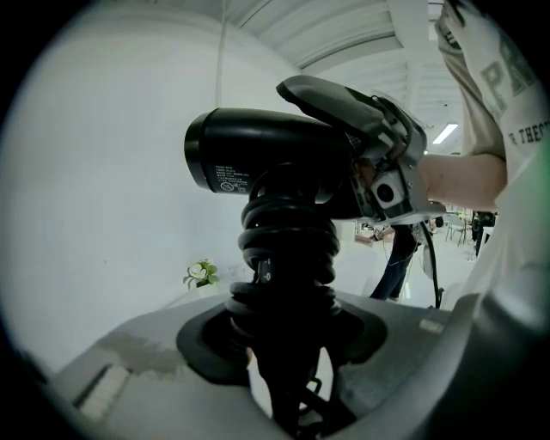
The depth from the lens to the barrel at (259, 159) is 9.6 centimetres.
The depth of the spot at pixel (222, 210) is 54.2 centimetres.
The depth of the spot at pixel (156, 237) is 35.5 centimetres.
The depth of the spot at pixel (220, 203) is 53.5 centimetres.
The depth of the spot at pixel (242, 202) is 61.8 centimetres.
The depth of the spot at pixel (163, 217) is 37.2 centimetres.
